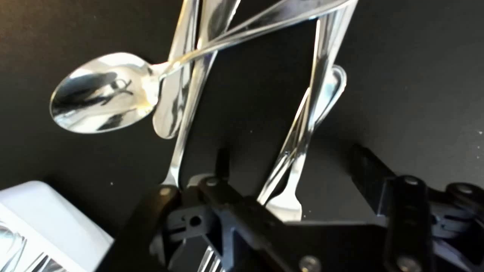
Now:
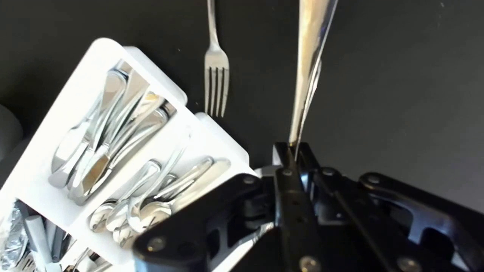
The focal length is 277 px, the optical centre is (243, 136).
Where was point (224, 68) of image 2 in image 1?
hidden
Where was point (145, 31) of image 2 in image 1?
[61, 156]
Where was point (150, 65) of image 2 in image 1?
[61, 212]
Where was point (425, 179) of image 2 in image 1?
out of view
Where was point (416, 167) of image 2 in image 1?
out of view
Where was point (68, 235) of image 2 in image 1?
out of view
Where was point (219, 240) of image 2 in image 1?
on the gripper
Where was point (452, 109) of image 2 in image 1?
out of view
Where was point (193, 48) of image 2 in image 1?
[134, 180]
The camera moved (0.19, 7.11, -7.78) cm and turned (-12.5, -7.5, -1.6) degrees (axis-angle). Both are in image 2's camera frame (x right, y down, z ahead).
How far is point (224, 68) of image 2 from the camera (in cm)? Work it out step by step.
Same point in image 1: hidden, so can't triangulate
Estimated depth ~ 27.1 cm
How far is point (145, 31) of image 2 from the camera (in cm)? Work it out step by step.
Same point in image 1: (61, 156)
Lens distortion: small
Corrected for the turn = (61, 156) rotated by (12.5, 7.5, 1.6) degrees = (108, 92)
Parallax in y = 92 - 31 = 61 px
Pixels from centre = 92 - 136 = -44 px
Depth = (focal length * move down - pixels from centre * move ahead) / parallax = (277 * 7.11 - (-44) * (-7.78)) / 61 = (1969.47 - 342.32) / 61 = 1627.15 / 61 = 26.7 cm
